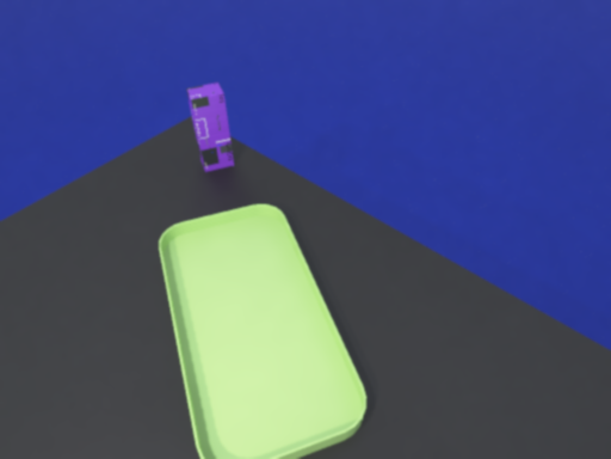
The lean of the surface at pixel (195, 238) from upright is 89°.
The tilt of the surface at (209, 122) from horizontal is 90°.
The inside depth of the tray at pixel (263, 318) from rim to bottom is 1 inch.
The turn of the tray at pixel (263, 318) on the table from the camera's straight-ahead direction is 20°.
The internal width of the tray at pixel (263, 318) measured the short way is 7 inches.
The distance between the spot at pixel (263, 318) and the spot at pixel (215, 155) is 12 inches.
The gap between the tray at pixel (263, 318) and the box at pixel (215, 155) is 5 inches.
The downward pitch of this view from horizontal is 47°.
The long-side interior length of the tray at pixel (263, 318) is 14 inches.
